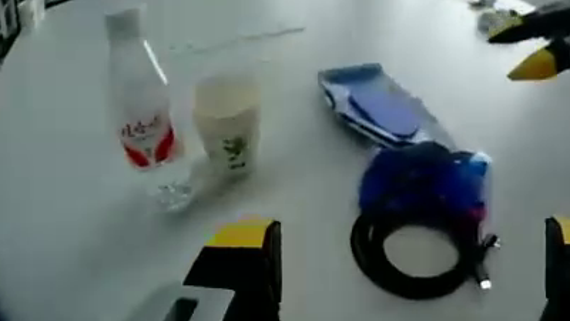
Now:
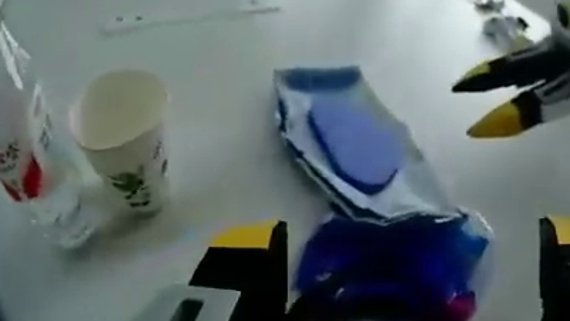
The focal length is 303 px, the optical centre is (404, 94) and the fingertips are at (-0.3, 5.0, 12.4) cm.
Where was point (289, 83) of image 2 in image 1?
[330, 79]
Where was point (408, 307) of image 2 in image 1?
[438, 216]
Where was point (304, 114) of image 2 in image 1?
[346, 98]
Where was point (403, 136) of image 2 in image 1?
[420, 106]
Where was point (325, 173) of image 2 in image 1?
[372, 128]
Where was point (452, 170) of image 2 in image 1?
[459, 127]
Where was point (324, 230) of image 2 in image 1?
[375, 162]
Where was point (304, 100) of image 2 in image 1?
[343, 89]
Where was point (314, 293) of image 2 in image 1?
[372, 207]
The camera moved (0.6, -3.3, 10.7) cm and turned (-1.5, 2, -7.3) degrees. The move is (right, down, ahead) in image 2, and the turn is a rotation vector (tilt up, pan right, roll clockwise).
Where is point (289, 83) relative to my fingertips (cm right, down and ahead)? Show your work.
Match in image 1: (330, 79)
Lens distortion: too large to triangulate
Estimated depth: about 29.6 cm
Right of the camera: about -11.7 cm
Down from the camera: about -1.2 cm
Offset = (right, down, depth) - fingertips = (-11.7, -1.2, 29.6) - (-0.3, 5.0, 12.4) = (-11.4, -6.2, 17.2) cm
Would the fingertips close on that exact spot? no
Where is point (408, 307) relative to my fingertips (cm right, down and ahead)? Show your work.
Match in image 1: (438, 216)
Lens distortion: too large to triangulate
Estimated depth: about 16.6 cm
Right of the camera: about 0.3 cm
Down from the camera: about 14.2 cm
Offset = (right, down, depth) - fingertips = (0.3, 14.2, 16.6) - (-0.3, 5.0, 12.4) = (0.6, 9.2, 4.2) cm
Would the fingertips close on that exact spot? no
